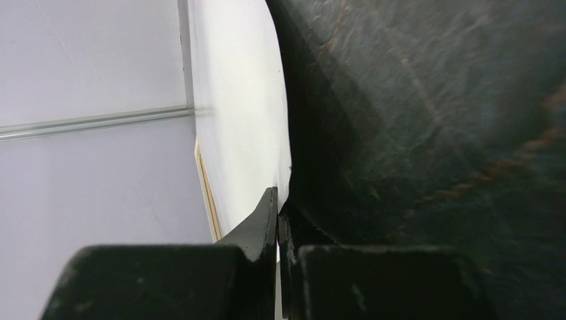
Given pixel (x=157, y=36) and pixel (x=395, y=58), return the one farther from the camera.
pixel (x=157, y=36)
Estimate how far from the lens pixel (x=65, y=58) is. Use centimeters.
62.3
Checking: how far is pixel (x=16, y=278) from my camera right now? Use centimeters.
67.6
